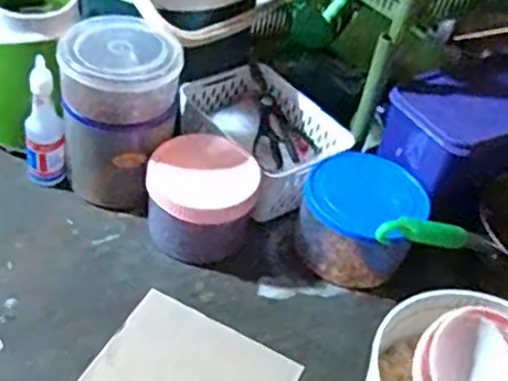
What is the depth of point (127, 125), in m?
0.742
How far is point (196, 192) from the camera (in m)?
0.747
